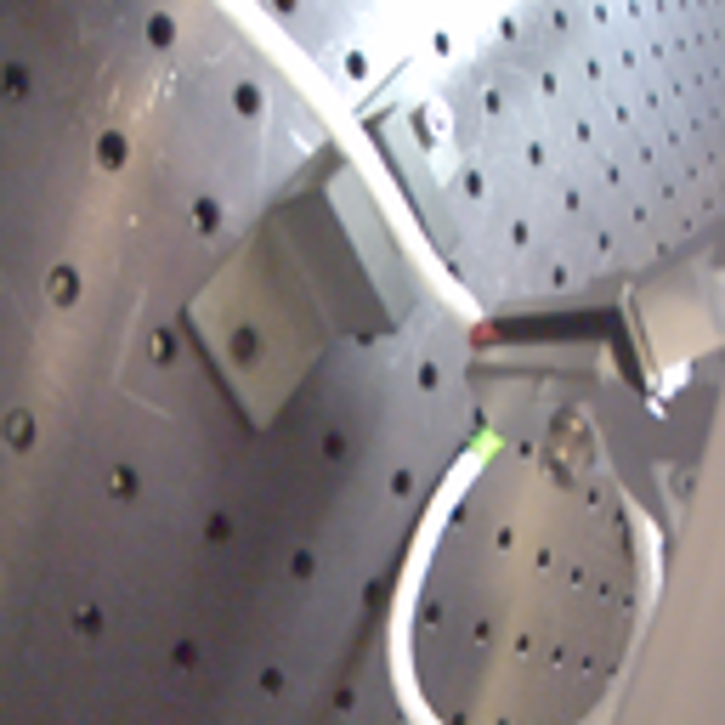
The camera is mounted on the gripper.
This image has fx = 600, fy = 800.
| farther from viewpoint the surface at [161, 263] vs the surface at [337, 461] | The surface at [337, 461] |
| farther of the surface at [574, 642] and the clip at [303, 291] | The surface at [574, 642] |
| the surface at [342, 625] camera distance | 6.1 inches |
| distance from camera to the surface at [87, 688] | 4.5 inches |
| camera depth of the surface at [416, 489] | 6.7 inches |
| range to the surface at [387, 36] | 6.3 inches |
